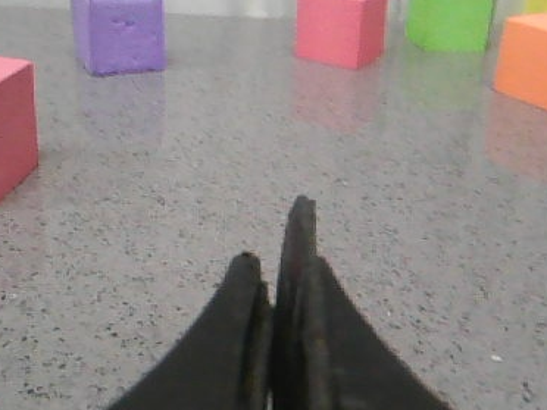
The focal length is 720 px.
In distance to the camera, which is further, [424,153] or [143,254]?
[424,153]

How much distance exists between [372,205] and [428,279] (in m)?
0.07

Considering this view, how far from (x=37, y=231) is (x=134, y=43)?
0.831 ft

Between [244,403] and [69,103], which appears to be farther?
[69,103]

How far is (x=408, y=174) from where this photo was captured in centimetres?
42.7

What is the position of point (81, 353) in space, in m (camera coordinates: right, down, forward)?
(-0.070, 0.054, 0.273)

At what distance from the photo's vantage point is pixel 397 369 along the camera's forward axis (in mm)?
86

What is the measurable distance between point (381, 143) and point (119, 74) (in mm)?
223

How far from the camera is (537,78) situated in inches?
21.47

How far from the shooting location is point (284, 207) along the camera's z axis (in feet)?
1.25

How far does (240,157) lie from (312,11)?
229 mm

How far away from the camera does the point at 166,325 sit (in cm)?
28.9

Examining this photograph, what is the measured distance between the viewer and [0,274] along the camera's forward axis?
0.32 metres

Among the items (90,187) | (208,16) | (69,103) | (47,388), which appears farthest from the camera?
(208,16)

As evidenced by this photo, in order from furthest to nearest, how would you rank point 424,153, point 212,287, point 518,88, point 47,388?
point 518,88
point 424,153
point 212,287
point 47,388

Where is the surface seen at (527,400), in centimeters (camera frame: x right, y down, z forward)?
(9.0, 6.9, 26.3)

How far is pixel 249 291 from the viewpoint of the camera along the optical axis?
0.11m

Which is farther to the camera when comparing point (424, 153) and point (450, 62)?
point (450, 62)

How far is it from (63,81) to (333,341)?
1.623 ft

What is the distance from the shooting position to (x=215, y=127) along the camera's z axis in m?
0.48

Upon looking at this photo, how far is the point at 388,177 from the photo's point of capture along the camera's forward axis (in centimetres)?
42.4

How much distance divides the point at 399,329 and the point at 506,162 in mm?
201

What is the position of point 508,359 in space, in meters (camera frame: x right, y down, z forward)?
(0.090, 0.059, 0.282)
